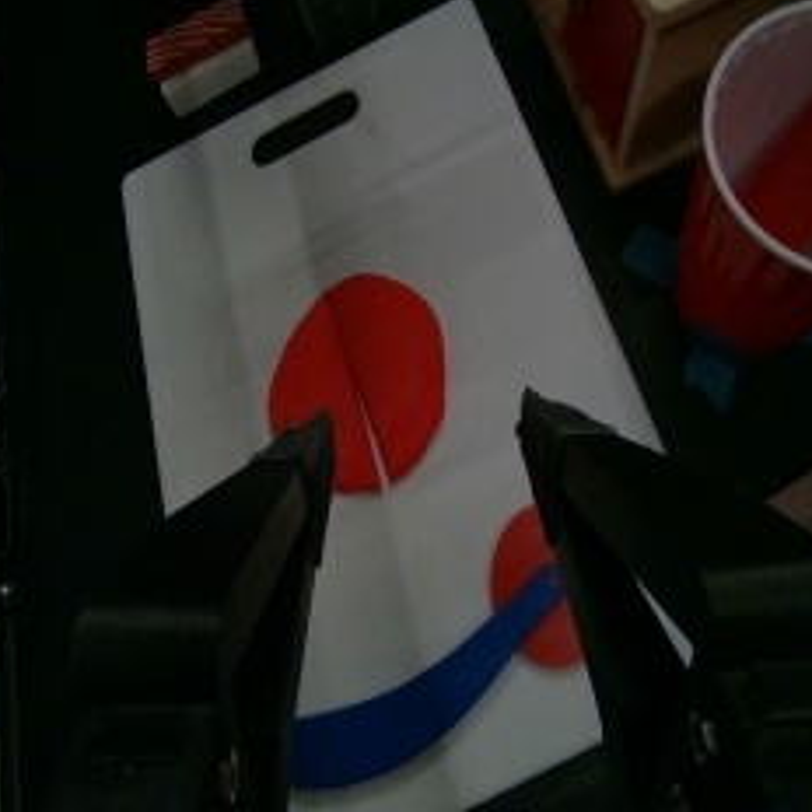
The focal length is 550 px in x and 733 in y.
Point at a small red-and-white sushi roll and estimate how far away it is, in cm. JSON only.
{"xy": [201, 50], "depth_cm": 42.4}
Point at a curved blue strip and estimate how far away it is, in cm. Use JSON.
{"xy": [407, 715], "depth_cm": 28.6}
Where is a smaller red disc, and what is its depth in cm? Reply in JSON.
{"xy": [540, 565], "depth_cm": 29.8}
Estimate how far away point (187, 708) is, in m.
0.07
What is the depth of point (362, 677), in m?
0.30
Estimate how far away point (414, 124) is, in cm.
40.5
